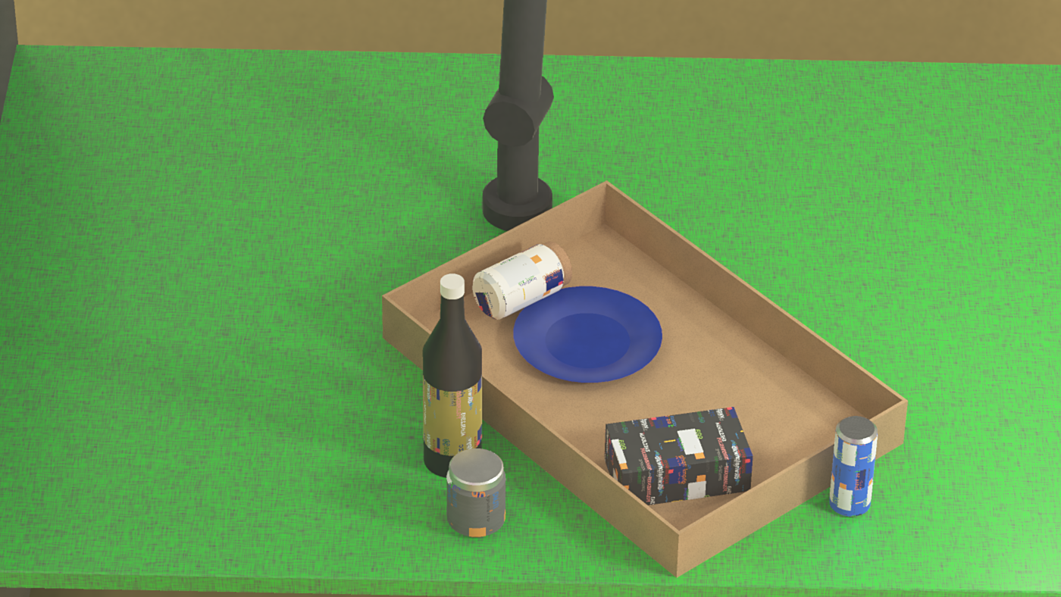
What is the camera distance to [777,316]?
481.5 centimetres

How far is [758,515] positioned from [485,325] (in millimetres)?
531

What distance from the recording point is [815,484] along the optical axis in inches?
181.92

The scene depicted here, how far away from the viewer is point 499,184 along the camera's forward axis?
5030mm

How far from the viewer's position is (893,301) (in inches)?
194.40

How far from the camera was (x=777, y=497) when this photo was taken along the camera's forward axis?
457.7cm

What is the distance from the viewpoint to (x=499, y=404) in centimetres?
468.7

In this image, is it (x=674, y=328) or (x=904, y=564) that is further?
(x=674, y=328)

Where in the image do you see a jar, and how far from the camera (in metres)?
(521,279), 4.840 metres

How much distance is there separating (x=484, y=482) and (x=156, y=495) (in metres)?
0.440

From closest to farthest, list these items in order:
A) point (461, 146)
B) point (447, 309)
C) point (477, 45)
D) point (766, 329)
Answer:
1. point (447, 309)
2. point (766, 329)
3. point (461, 146)
4. point (477, 45)

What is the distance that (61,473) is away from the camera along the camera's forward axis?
4650 mm

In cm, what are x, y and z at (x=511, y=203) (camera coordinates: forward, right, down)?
(503.5, -2.7, -13.4)

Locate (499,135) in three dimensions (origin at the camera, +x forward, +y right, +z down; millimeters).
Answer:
(4950, -43, -225)

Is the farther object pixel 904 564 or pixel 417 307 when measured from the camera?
pixel 417 307

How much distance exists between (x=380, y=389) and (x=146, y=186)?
21.89 inches

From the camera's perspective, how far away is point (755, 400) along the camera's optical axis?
477.2cm

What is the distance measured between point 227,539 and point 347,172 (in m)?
0.773
